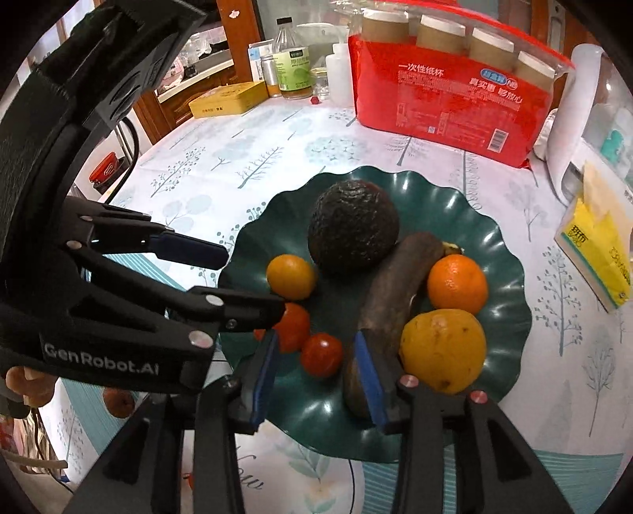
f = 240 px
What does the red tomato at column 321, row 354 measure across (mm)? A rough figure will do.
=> 25 mm.
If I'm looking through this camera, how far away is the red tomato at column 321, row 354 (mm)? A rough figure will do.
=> 136 mm.
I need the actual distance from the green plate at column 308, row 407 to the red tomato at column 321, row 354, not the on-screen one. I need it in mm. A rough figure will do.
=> 36 mm.
